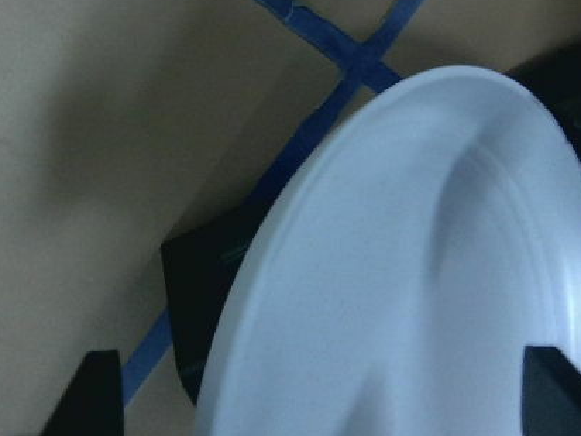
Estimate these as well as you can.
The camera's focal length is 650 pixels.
If I want the jaws centered on the blue plate @ (432,281) vertically in the wrist view, how far up or down do I go?
Answer: up: 0.1in
In the left-right direction, how far is the blue plate @ (432,281) from the fingers?
1) left: 1.6in
2) right: 1.6in
Answer: 2
How far is the blue plate @ (432,281) beyond where the jaws currently end, along the gripper axis?
1) 2.0in
2) 1.3in
Answer: 1
